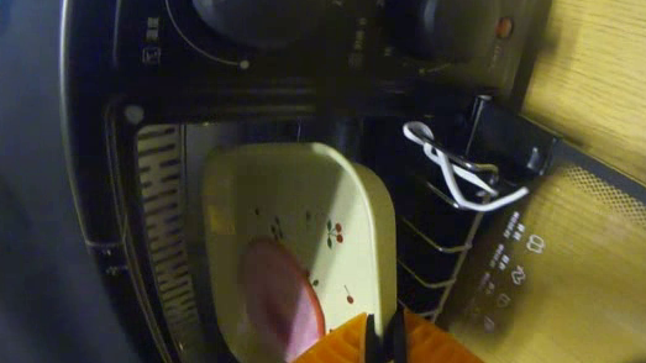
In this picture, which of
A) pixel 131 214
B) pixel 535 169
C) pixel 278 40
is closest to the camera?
pixel 278 40

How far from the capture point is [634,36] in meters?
0.12

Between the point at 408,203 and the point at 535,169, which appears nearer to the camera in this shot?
the point at 535,169

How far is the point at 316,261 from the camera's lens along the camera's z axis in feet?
0.54

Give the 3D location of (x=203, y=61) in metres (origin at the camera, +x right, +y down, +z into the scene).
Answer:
(-0.033, -0.036, 0.098)

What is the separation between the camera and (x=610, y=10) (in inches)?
4.92

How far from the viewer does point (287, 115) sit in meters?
0.12

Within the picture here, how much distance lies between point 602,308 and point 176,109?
0.20 metres

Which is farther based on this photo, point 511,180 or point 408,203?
point 408,203

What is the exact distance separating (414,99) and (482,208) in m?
0.06

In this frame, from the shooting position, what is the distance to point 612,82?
13.5 cm

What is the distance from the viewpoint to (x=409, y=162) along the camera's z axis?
170 millimetres

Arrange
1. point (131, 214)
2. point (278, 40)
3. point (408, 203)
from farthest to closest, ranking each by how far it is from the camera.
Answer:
point (408, 203)
point (131, 214)
point (278, 40)

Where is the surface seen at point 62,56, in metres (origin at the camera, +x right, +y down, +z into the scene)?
(-0.067, -0.033, 0.079)

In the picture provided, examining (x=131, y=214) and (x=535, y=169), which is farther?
(x=535, y=169)

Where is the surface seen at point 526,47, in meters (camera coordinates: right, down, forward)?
(0.104, -0.079, 0.173)

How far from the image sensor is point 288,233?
17.6 centimetres

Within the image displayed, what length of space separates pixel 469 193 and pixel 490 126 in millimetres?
37

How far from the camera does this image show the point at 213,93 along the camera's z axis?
4.17 inches

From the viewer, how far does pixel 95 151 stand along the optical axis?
96 mm

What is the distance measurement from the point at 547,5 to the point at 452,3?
0.09 metres

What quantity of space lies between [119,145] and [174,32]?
0.125 feet

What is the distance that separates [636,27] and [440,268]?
0.15 m
